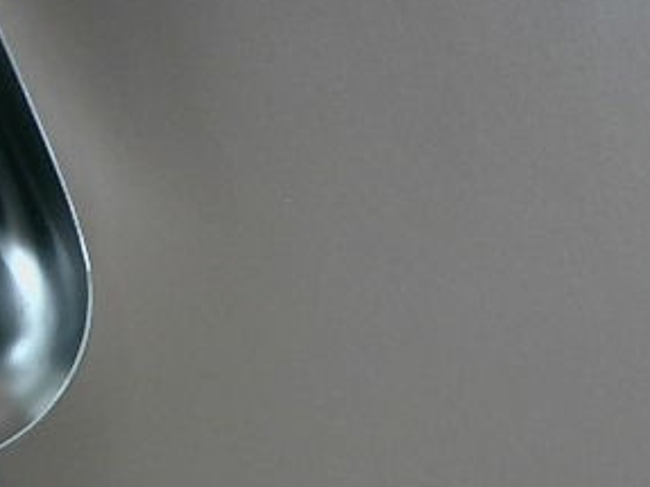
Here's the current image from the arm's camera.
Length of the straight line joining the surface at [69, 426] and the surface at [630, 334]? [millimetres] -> 193 millimetres or so.
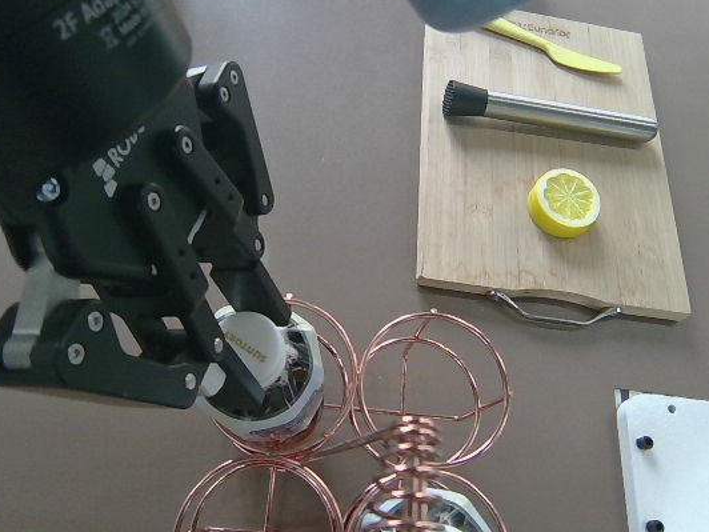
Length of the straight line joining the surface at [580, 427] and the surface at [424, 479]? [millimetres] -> 225 millimetres or so.
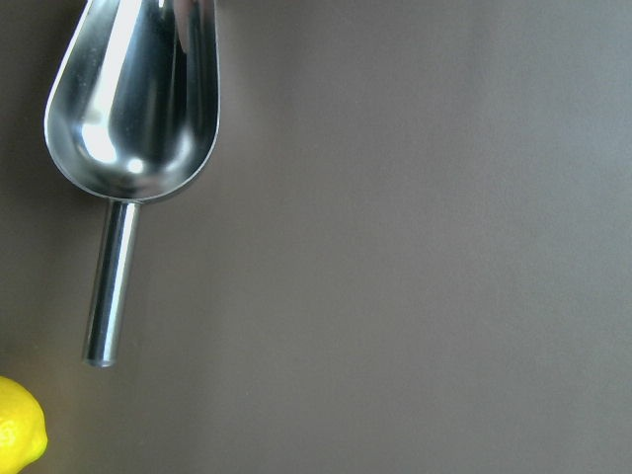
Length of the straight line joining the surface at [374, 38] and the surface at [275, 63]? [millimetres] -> 69 millimetres or so.
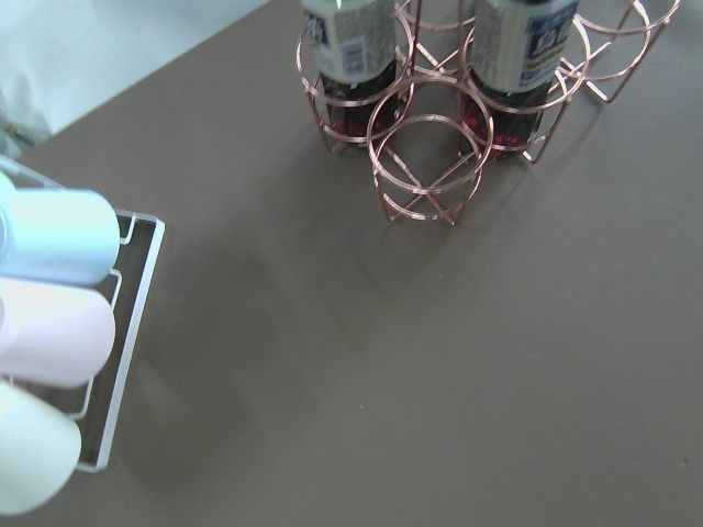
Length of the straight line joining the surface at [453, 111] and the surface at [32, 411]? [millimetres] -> 399 millimetres or so.
